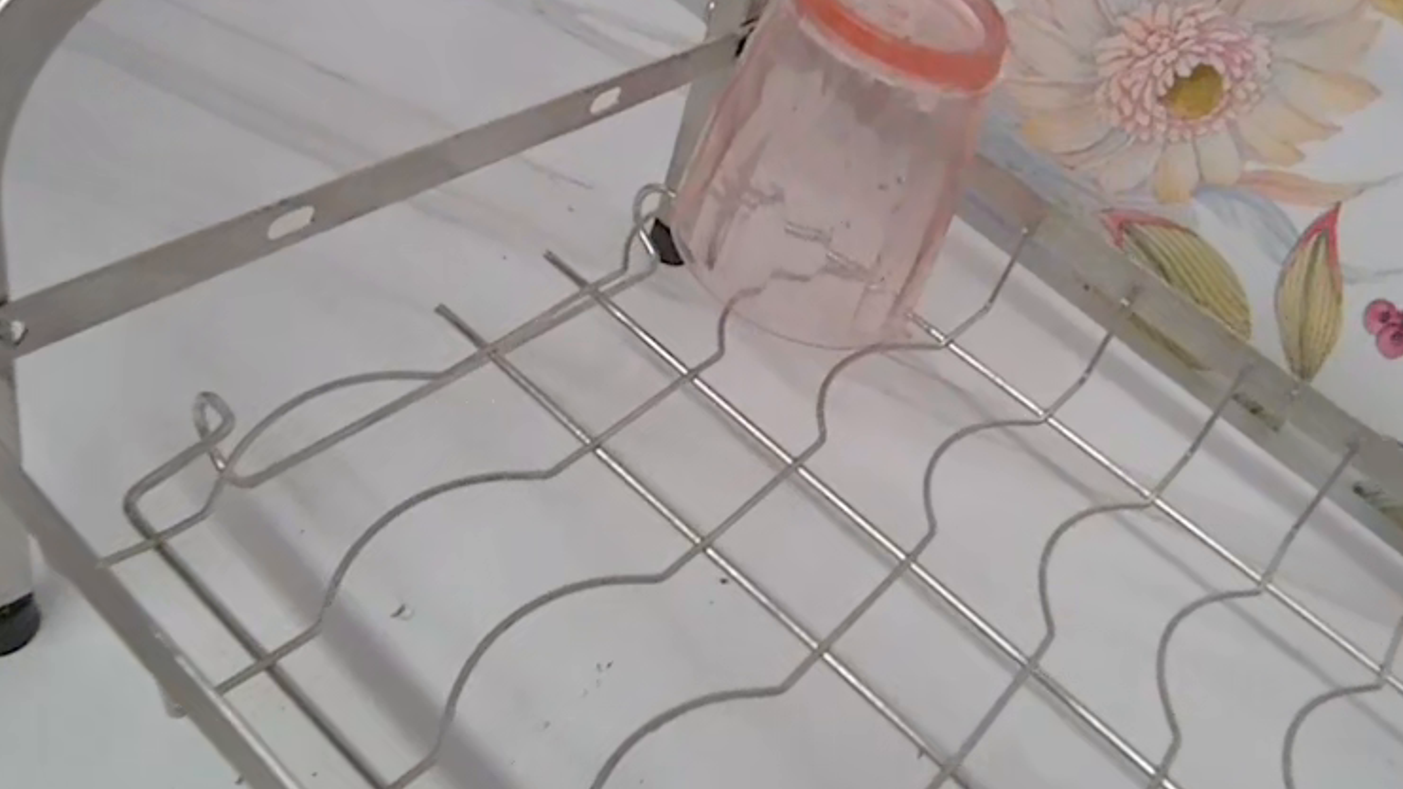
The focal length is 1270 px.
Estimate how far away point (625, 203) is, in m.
0.442
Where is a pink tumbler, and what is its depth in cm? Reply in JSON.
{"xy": [834, 152], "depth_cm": 30.7}
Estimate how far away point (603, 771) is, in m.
0.289
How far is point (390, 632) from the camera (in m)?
0.301
